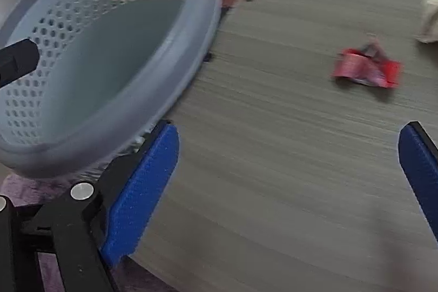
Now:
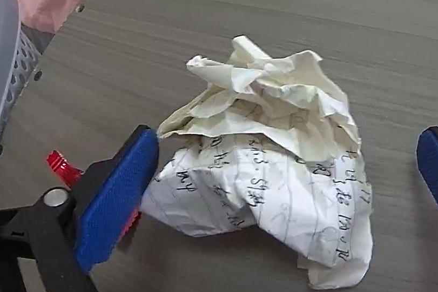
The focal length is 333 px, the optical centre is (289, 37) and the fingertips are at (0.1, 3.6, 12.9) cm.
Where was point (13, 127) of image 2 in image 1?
[228, 38]
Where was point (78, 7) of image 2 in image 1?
out of view
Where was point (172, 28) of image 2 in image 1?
out of view
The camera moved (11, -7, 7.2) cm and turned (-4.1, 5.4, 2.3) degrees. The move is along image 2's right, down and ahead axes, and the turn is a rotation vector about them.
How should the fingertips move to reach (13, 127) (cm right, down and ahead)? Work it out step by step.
In image 1: (228, 38)
Lens distortion: too large to triangulate
Depth by eye ≈ 15.0 cm
Right of the camera ≈ -17.5 cm
Down from the camera ≈ 5.7 cm
From the fingertips = (right, down, depth) - fingertips = (-17.5, 5.7, 15.0) - (0.1, 3.6, 12.9) = (-17.6, 2.1, 2.1) cm
Is that point where the fingertips would close? no
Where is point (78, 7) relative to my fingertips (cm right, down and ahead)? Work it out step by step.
In image 1: out of view, so can't triangulate
Depth by eye ≈ 20.3 cm
Right of the camera ≈ -15.2 cm
Down from the camera ≈ -2.1 cm
From the fingertips = (right, down, depth) - fingertips = (-15.2, -2.1, 20.3) - (0.1, 3.6, 12.9) = (-15.3, -5.7, 7.4) cm
Is that point where the fingertips would close? no
